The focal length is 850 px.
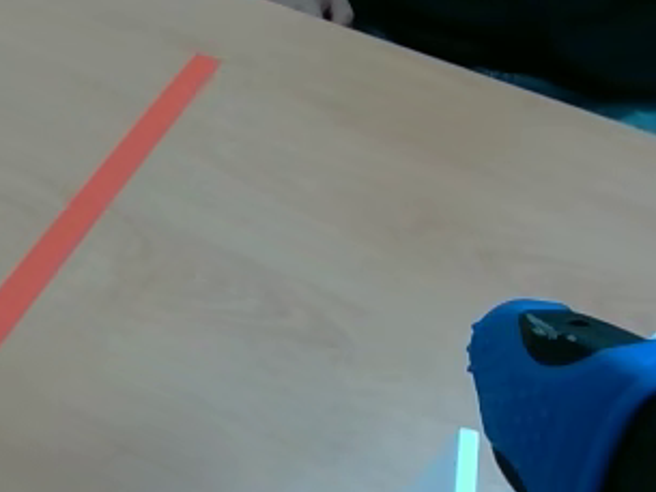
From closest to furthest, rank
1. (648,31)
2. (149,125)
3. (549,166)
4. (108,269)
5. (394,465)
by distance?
(394,465), (108,269), (149,125), (549,166), (648,31)

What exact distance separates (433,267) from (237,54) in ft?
0.714

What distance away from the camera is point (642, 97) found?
0.908m

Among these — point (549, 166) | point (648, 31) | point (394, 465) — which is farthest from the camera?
point (648, 31)

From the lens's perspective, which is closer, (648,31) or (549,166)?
(549,166)

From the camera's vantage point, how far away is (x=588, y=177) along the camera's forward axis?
59.0cm

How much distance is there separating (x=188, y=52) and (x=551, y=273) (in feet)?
0.929

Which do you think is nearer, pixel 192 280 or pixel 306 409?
pixel 306 409

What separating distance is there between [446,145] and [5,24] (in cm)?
31.1

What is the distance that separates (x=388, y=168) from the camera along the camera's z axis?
0.550m

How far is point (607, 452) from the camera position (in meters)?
0.096

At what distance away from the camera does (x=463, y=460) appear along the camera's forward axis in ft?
0.782

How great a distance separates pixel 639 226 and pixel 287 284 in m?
0.244

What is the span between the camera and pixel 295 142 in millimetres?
547

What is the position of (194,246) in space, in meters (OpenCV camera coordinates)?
(-0.075, 0.000, 0.466)

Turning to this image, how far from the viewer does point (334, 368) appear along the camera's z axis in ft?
1.412

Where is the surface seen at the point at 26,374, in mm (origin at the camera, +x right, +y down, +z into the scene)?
(-143, 61, 384)

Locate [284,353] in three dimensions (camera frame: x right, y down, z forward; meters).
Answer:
(-0.022, 0.055, 0.429)

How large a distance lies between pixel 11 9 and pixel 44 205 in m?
0.196

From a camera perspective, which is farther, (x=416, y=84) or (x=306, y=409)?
(x=416, y=84)

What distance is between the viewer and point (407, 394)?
16.95 inches

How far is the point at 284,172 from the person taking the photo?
1.722 feet

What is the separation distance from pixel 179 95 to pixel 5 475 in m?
0.292
